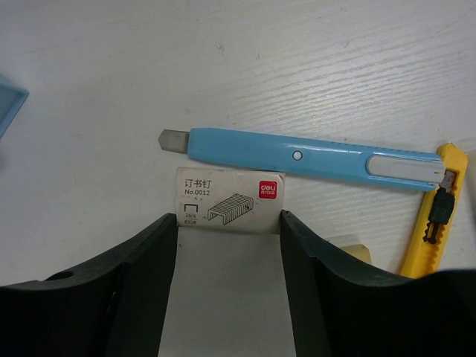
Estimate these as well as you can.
In a horizontally flipped, selfie-style version of this photo, is the light blue bin at (12, 97) on the left or right?
right
Which image half, right or left, should the arm drop a lid in so it shares a side with the part of the light blue bin at (12, 97)?
left
